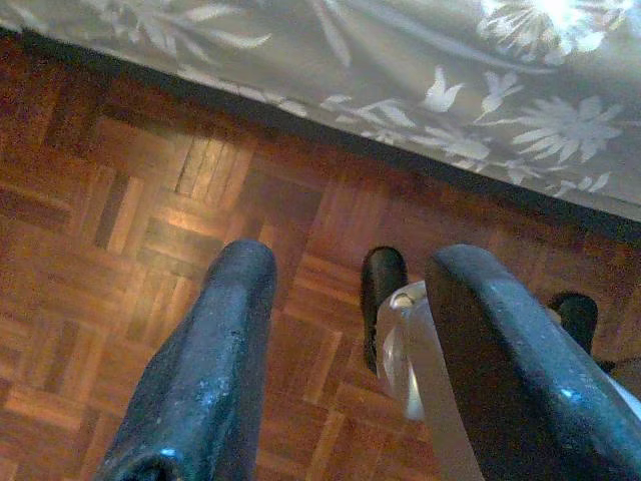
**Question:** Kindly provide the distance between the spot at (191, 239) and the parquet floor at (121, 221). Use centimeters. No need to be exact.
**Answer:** It comes to 13 cm.

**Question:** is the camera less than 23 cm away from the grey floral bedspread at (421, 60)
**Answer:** No.

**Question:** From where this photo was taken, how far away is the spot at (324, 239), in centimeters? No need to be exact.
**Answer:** That's 67 cm.

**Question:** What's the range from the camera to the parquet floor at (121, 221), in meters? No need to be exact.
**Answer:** Maybe 0.69 m.

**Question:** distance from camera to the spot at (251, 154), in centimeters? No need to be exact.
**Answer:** Around 67 cm.

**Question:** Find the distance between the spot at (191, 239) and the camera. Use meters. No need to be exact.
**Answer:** That's 0.68 m.

